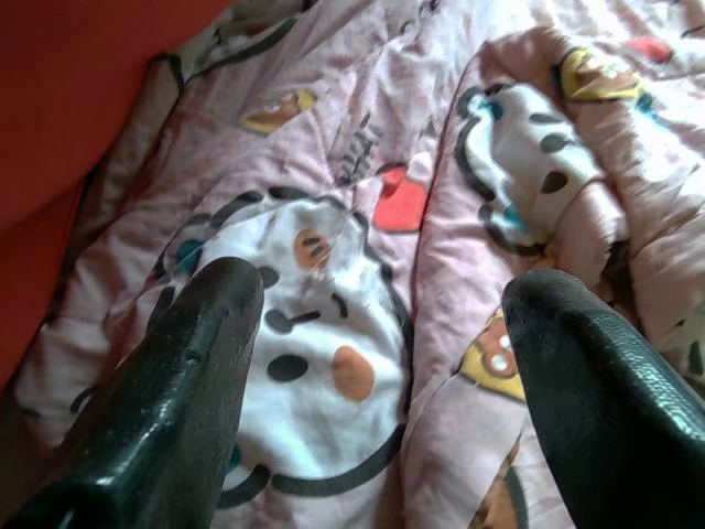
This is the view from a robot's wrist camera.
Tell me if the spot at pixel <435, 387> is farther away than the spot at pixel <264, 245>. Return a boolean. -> False
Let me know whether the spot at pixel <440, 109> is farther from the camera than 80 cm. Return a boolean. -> False
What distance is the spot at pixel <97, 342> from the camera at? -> ~28.1 cm
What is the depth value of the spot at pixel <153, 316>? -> ~26.4 cm
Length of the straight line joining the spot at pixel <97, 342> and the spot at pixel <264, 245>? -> ~12.3 cm
